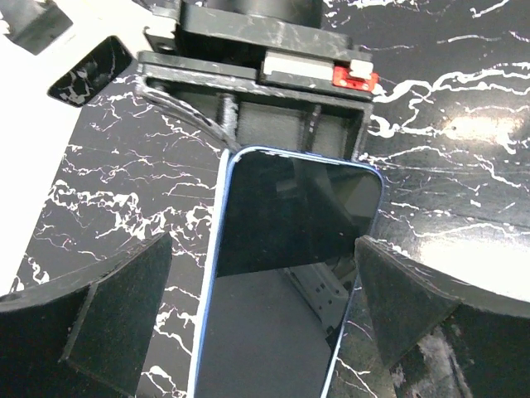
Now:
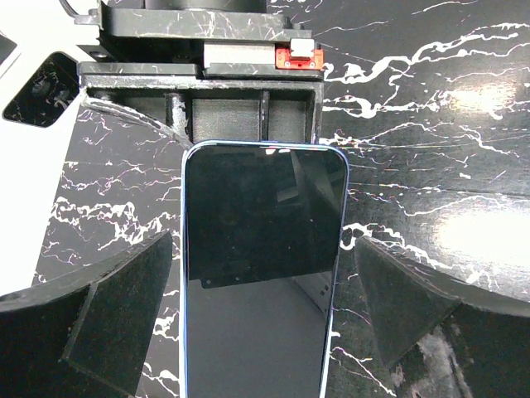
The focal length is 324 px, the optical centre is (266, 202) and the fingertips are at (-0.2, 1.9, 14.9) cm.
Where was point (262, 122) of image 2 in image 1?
[309, 133]
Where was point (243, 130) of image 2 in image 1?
[287, 138]
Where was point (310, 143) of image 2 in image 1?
[351, 159]
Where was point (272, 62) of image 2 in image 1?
[329, 78]
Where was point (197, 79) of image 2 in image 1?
[256, 84]
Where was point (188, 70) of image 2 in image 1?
[248, 74]
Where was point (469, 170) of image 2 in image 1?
[480, 198]
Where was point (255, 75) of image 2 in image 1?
[312, 88]
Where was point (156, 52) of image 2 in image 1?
[208, 50]
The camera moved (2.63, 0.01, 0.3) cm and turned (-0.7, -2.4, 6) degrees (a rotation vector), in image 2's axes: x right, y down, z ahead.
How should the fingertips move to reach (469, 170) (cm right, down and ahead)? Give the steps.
Match in image 1: (480, 198)
Lens distortion: small
With the camera's turn undone = (480, 198) rotated by (0.7, 2.4, -6) degrees = (498, 170)
Parallax in x = 498 − 469 = 29 px
Pixels from centre = 498 − 266 = 232 px
Depth = (focal length × move right − pixels from centre × move ahead) ÷ parallax = (324 × 2.63 − 232 × 0.3) ÷ 29 = (852.12 − 69.6) ÷ 29 = 782.52 ÷ 29 = 27.0 cm
Right of the camera ≈ 17.2 cm
Down from the camera ≈ -2.7 cm
Offset = (right, down, depth) − fingertips = (17.2, -2.7, 27.0) − (-0.2, 1.9, 14.9) = (17.4, -4.6, 12.1) cm
Would the fingertips close on that exact spot? no
